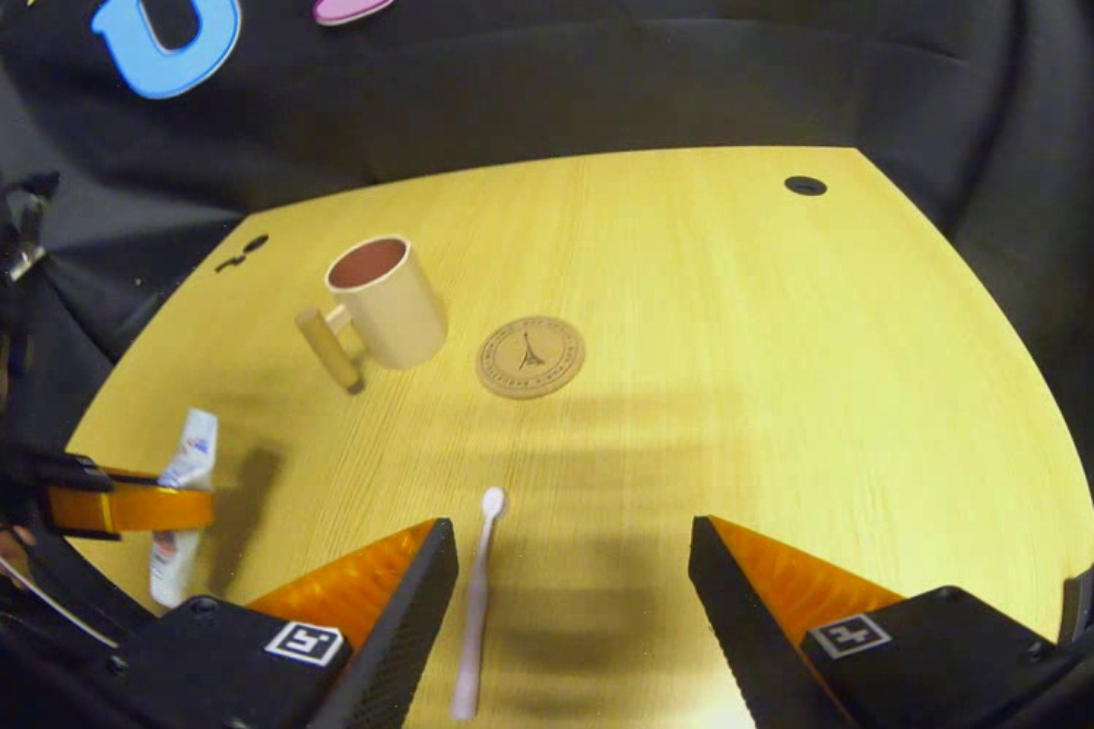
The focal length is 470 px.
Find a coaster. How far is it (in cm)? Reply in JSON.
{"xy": [530, 355], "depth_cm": 38.0}
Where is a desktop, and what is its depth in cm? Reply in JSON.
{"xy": [783, 370], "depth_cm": 31.4}
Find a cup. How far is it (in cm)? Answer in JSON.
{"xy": [389, 300], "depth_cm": 34.9}
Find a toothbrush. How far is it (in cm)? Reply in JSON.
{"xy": [475, 604], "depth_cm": 22.8}
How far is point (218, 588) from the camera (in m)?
0.25
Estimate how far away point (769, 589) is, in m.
0.09
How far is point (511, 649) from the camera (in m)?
0.21
